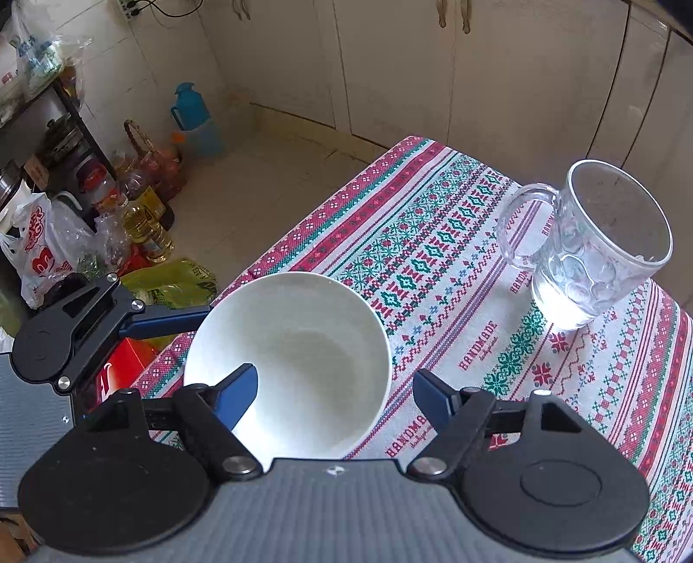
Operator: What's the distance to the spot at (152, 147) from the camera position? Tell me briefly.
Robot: 97.3 centimeters from the camera.
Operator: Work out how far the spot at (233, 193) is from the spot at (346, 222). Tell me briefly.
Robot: roughly 103.5 centimeters
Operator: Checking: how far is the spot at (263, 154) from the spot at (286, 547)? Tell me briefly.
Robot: Roughly 140.5 centimeters.
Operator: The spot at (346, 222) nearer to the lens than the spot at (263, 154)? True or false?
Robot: True.
